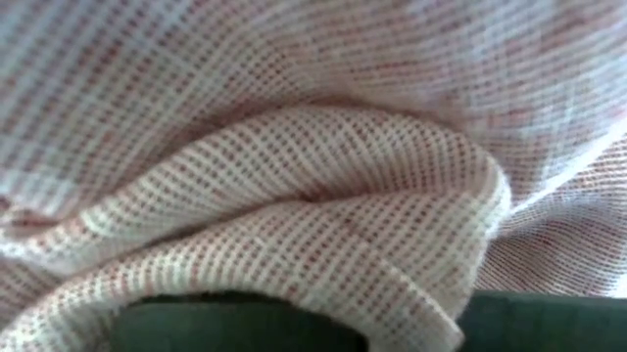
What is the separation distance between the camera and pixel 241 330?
34 mm
